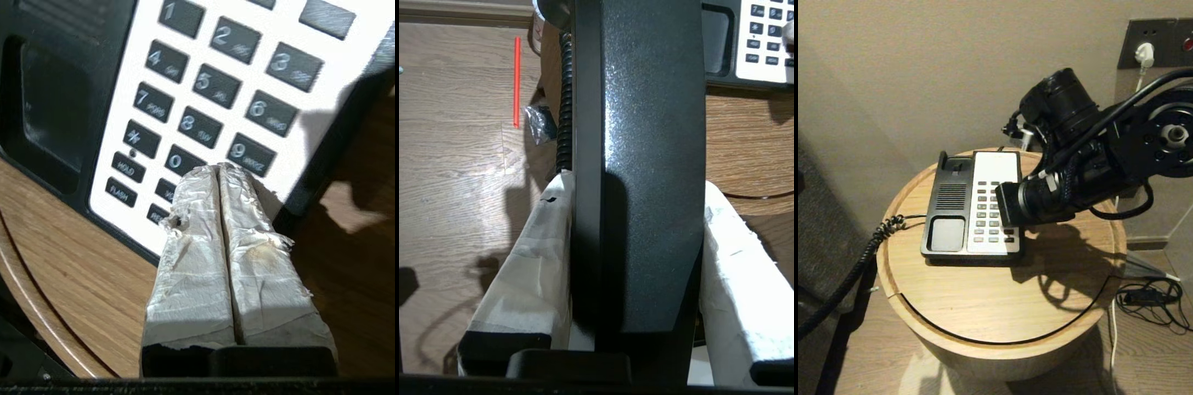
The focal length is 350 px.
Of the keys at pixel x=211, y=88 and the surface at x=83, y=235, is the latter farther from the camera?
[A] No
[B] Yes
[B] Yes
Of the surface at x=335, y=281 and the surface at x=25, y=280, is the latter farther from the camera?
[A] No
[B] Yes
[B] Yes
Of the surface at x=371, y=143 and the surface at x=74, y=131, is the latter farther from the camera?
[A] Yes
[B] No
[A] Yes
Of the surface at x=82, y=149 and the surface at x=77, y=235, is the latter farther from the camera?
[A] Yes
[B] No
[A] Yes
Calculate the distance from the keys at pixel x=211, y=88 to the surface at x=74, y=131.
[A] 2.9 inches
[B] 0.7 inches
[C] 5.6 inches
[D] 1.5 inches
[A] 2.9 inches
